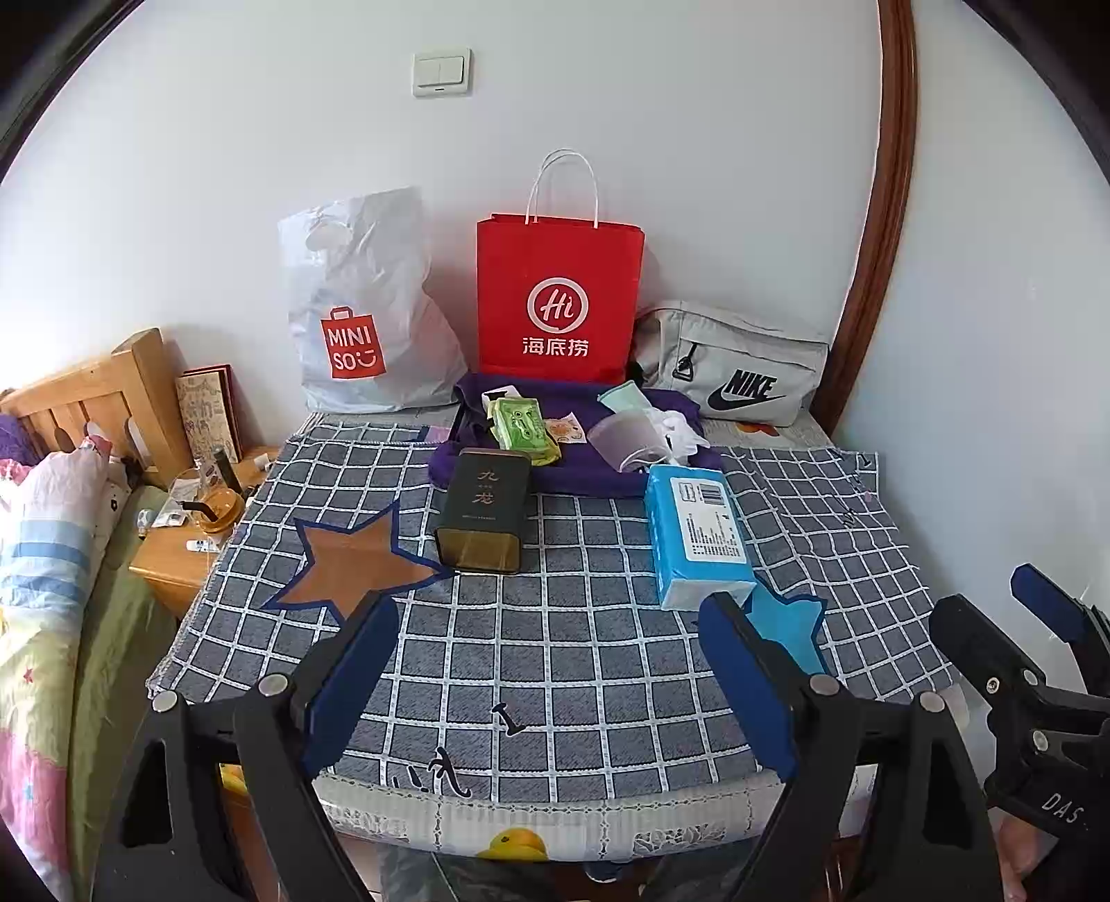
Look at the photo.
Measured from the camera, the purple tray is 59 centimetres away.
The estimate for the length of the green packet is 9 centimetres.
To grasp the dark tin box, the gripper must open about 8 centimetres.
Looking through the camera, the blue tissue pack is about 39 centimetres away.
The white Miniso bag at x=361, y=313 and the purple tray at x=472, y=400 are 20 centimetres apart.
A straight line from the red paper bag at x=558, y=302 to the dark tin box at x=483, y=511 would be 33 centimetres long.
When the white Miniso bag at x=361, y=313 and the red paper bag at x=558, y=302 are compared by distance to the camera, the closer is the white Miniso bag.
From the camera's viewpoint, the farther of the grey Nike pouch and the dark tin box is the grey Nike pouch.
